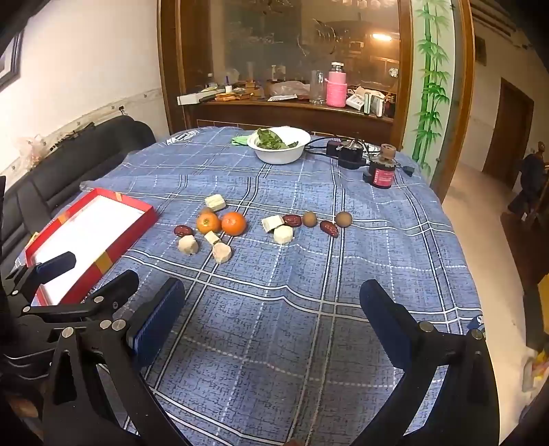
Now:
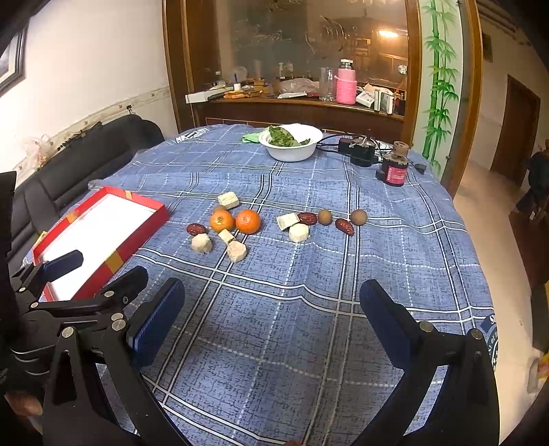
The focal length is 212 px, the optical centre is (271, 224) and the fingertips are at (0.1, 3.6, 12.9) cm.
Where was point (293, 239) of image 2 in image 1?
[277, 241]
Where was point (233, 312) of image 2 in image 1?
[217, 312]
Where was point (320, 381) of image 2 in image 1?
[303, 380]
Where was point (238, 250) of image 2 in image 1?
[224, 252]
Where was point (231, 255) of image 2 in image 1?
[216, 256]
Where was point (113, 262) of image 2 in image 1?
[102, 263]
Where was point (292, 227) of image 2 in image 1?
[276, 229]
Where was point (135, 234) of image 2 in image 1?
[124, 236]
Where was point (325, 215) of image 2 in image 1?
[310, 218]
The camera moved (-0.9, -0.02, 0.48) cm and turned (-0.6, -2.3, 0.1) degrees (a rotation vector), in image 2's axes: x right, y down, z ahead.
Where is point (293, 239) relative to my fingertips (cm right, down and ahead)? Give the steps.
Match in image 1: (277, 241)
Lens distortion: small
With the camera's turn undone = (277, 241) rotated by (0.6, 2.3, -0.1) degrees = (286, 239)
Shift in x = 286 - 293 = -7 px, too small to triangulate
Estimated depth: about 28.2 cm
Right of the camera = (x - centre x) * depth / focal length = (293 - 271) * 28.2 / 212 = 2.9 cm
Down from the camera = (y - centre y) * depth / focal length = (239 - 224) * 28.2 / 212 = 2.0 cm
Offset = (right, down, depth) - fingertips = (2.9, 2.0, 28.2) - (0.1, 3.6, 12.9) = (2.8, -1.6, 15.3) cm
If I closed now, would that point be between the fingertips? no
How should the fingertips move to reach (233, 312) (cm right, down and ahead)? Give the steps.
Match in image 1: (217, 312)
Lens distortion: small
With the camera's turn undone = (217, 312) rotated by (0.6, 2.3, -0.1) degrees = (226, 309)
Shift in x = 226 - 233 = -7 px, too small to triangulate
Estimated depth: about 20.5 cm
Right of the camera: about -4.0 cm
Down from the camera: about 9.3 cm
Offset = (right, down, depth) - fingertips = (-4.0, 9.3, 20.5) - (0.1, 3.6, 12.9) = (-4.1, 5.7, 7.6) cm
If I closed now, would that point be between the fingertips? no
